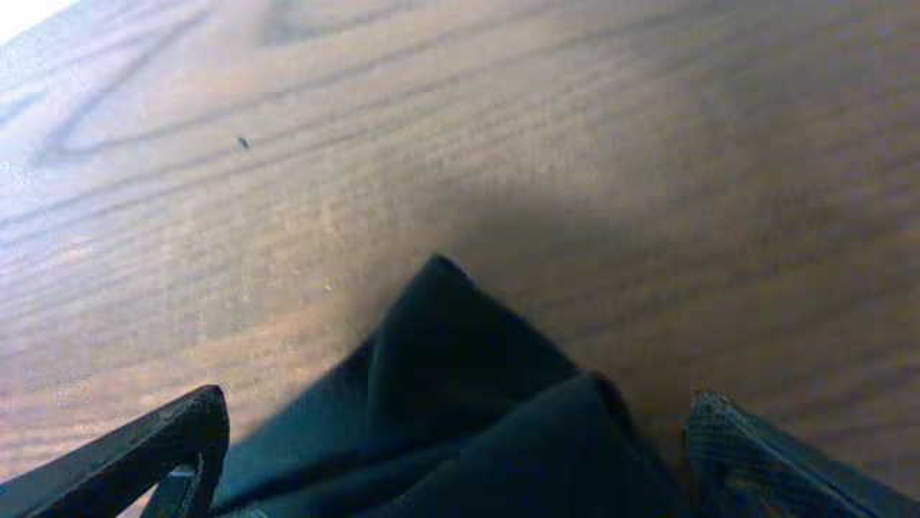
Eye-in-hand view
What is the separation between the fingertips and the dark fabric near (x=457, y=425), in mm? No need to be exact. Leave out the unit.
23
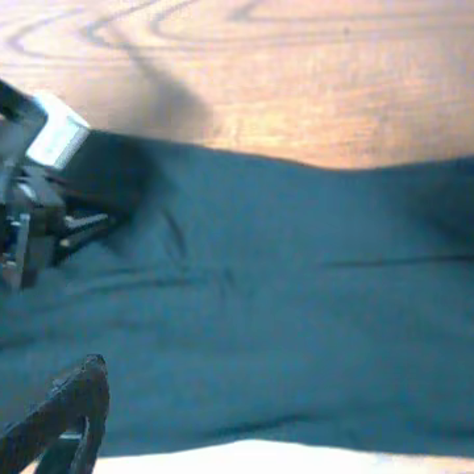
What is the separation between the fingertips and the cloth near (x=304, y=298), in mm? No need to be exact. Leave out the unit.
254
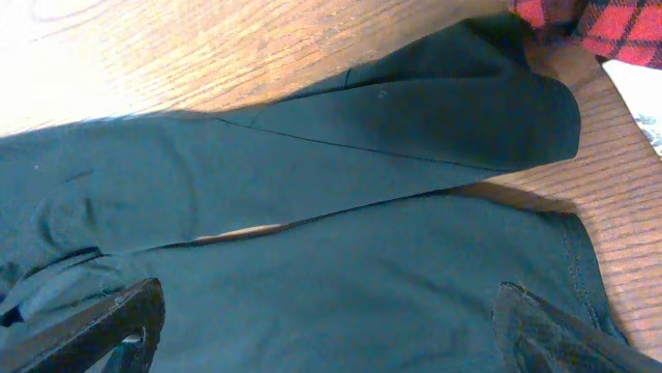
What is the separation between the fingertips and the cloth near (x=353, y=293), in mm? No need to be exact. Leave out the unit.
124
